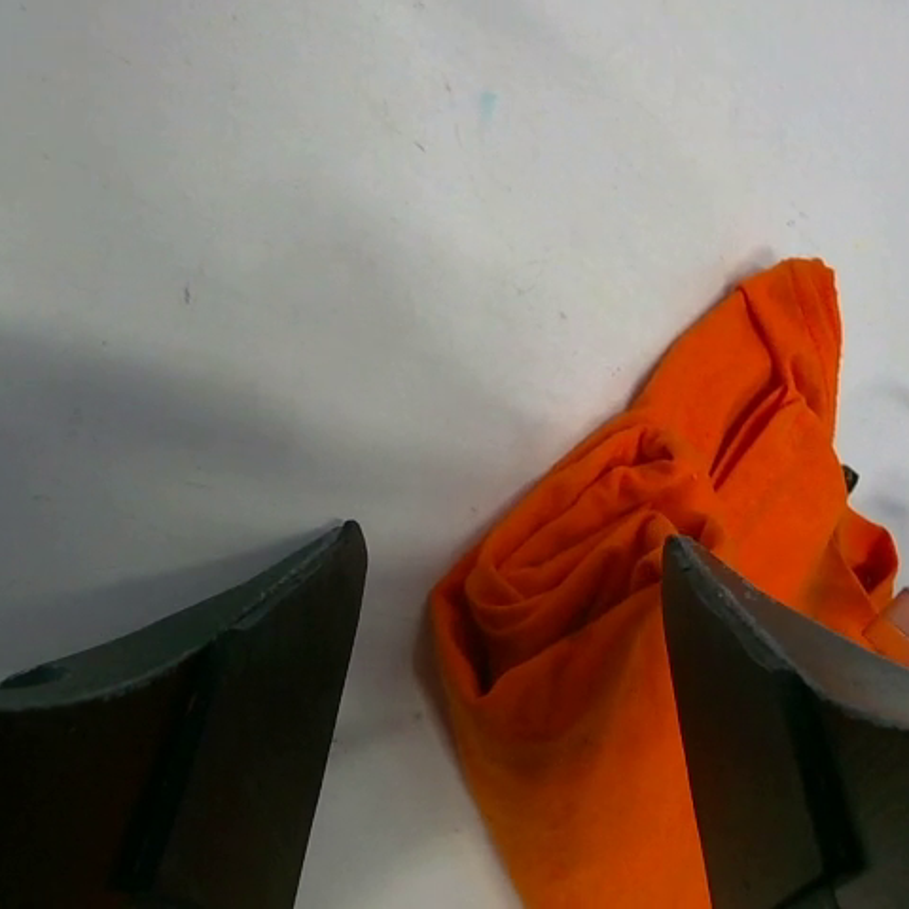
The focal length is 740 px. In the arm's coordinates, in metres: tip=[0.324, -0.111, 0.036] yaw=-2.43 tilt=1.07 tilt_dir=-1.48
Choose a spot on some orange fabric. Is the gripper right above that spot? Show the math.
Orange fabric: at (720, 459)
Where the gripper would land: (428, 529)
Offset right in the image ≈ 0.096 m
Offset up in the image ≈ 0.012 m
Image right, in the arm's axes = (cos(yaw), sin(yaw)) = (cos(-2.43), sin(-2.43)) = (-0.757, -0.653)
Image up, in the arm's axes = (-sin(yaw), cos(yaw)) = (0.653, -0.757)
Move = offset right * image right + offset up * image up = 0.096 * (-0.757, -0.653) + 0.012 * (0.653, -0.757) = (-0.065, -0.072) m
Target = tip + move = (0.324, -0.111) + (-0.065, -0.072) = (0.259, -0.183) m
Length of the move = sqrt((-0.065)^2 + (-0.072)^2) = 0.097 m
Lined up (within 0.02 m)? 0.097 >= 0.02, so no
